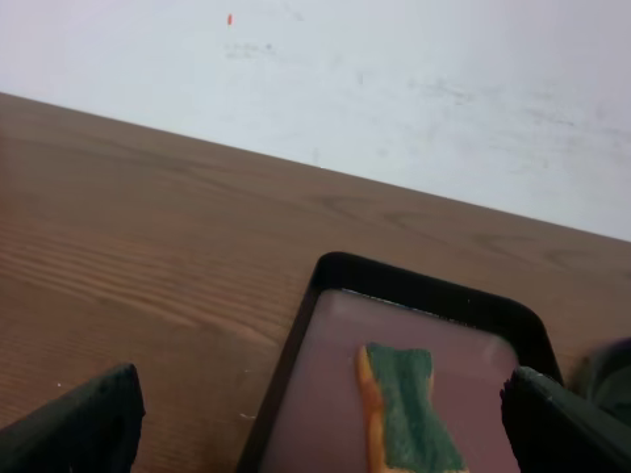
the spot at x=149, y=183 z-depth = 48.9 cm
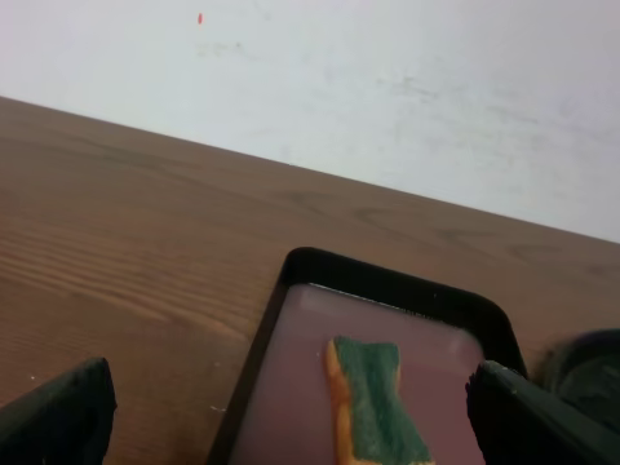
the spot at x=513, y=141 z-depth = 57.7 cm
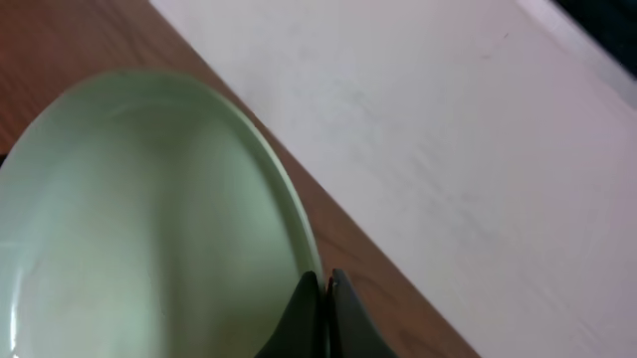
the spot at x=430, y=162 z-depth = 45.1 cm
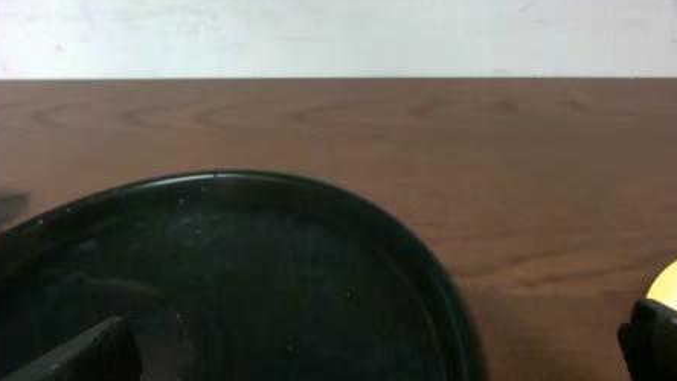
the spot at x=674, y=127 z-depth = 46.4 cm
